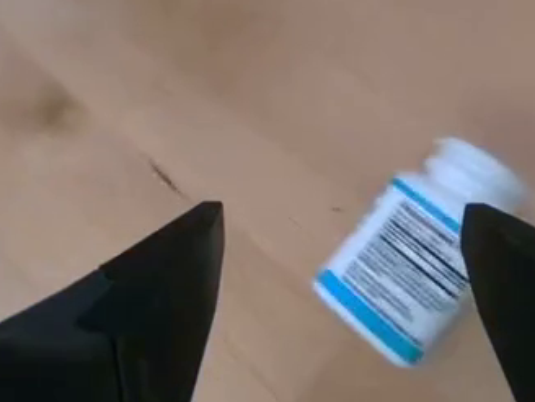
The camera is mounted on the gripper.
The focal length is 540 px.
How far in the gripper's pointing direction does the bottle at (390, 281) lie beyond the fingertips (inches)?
3.2 in

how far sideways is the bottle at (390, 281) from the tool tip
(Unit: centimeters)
2.6 cm right

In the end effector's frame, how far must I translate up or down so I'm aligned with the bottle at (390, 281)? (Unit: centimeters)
7.3 cm down

